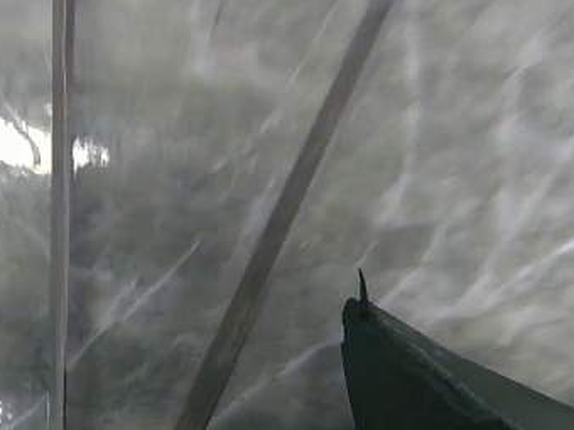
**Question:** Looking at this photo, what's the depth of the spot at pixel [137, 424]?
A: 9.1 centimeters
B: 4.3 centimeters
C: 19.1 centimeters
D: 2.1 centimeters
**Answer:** C: 19.1 centimeters

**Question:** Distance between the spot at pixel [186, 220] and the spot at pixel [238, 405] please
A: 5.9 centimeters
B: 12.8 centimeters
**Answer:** A: 5.9 centimeters

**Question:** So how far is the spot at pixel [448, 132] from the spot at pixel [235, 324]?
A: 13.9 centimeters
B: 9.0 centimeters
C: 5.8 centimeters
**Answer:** B: 9.0 centimeters

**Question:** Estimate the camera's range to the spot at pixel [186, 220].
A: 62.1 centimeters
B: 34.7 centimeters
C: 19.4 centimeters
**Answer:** C: 19.4 centimeters

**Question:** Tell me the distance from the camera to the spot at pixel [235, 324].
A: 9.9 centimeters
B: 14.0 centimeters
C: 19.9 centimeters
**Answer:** C: 19.9 centimeters

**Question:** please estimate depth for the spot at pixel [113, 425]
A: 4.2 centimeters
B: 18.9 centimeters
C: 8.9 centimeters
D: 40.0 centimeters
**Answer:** B: 18.9 centimeters

